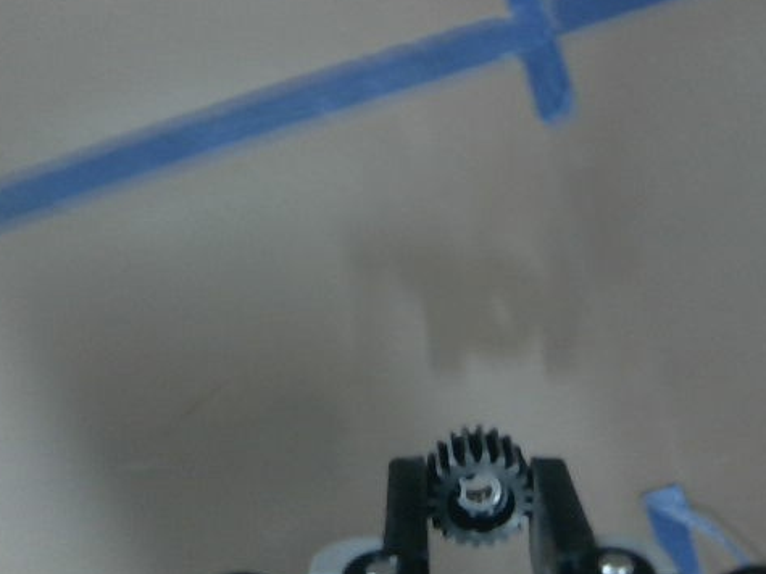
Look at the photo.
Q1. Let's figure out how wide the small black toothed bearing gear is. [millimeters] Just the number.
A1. 20

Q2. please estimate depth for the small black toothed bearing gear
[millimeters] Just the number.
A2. 145

